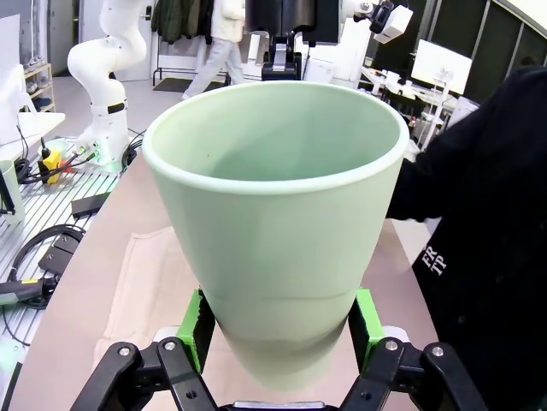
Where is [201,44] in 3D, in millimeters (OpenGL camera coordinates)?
(-959, 2103, -3434)

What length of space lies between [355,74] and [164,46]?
2.553 metres

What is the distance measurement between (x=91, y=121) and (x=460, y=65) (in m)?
3.729

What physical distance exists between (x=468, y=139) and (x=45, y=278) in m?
0.826

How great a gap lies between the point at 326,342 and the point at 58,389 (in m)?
0.352

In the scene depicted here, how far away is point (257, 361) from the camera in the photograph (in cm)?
13.1

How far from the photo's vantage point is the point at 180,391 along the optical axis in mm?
74

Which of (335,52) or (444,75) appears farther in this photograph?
(335,52)

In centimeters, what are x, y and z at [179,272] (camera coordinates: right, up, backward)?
(-14.1, -8.7, -42.7)

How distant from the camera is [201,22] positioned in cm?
318.8

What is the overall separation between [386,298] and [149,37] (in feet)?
13.787

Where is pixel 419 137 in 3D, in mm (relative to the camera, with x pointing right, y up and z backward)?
(1554, 823, -3100)

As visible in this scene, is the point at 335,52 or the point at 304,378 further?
the point at 335,52

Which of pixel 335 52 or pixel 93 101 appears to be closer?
pixel 93 101

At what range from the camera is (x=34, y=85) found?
7.554 feet

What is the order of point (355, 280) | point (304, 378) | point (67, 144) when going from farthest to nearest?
point (67, 144) > point (304, 378) > point (355, 280)

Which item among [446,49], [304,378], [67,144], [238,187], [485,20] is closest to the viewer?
[238,187]

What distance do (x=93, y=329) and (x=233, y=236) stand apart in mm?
386

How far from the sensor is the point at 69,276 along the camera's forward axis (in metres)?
0.394

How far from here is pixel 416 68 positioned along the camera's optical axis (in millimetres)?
2560

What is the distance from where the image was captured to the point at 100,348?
0.322 m

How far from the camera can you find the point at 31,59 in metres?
2.248

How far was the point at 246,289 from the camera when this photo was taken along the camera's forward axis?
8.5 cm
